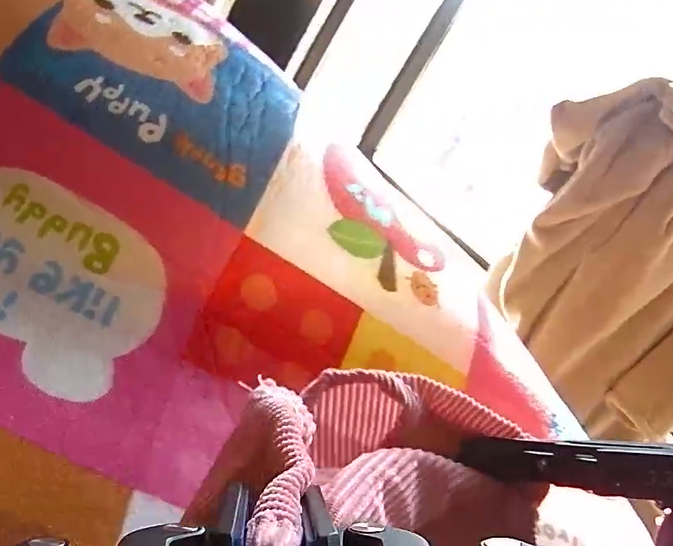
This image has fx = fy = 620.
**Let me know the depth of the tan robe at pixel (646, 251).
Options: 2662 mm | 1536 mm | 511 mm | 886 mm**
886 mm

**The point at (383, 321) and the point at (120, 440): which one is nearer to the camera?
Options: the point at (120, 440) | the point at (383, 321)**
the point at (120, 440)

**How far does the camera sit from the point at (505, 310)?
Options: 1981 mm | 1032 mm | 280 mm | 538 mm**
1032 mm

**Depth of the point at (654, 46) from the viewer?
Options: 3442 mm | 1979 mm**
1979 mm

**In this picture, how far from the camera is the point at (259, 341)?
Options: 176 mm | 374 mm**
374 mm

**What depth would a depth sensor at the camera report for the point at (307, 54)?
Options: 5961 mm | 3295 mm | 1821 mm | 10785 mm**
3295 mm

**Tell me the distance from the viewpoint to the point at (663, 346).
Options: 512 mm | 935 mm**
935 mm

